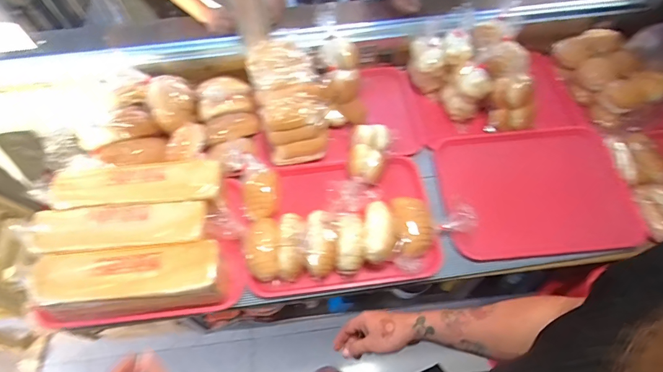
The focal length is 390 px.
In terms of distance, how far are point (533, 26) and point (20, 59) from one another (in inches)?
54.36

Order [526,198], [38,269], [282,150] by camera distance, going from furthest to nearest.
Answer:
[526,198] > [282,150] > [38,269]

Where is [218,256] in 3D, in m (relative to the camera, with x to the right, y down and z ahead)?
(-0.217, 0.135, 0.745)

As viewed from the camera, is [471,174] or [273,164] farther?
[471,174]

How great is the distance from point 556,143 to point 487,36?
1.019 feet

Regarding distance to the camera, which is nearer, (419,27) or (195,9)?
(419,27)

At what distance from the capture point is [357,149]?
0.89 m

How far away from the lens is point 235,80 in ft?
3.38

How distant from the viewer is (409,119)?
1.01 metres

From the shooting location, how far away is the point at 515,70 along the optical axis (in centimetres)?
88.1

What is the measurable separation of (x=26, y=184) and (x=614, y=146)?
1755mm

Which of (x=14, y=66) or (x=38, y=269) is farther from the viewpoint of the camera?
(x=14, y=66)

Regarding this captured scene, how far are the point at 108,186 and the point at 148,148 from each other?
0.14 metres

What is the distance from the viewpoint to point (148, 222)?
76.6 centimetres

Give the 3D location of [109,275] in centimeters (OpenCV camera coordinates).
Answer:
(-40.8, 16.4, 71.5)

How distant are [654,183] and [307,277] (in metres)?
0.78

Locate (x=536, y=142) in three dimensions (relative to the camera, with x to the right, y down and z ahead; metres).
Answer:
(0.495, -0.107, 0.940)

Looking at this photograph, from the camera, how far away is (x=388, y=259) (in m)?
0.79

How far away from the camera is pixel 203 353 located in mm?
1418

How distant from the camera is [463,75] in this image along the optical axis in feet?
3.24

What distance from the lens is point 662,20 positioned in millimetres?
900

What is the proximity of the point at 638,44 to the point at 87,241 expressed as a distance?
4.423ft

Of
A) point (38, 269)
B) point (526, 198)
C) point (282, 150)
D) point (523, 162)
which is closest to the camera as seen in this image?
point (38, 269)
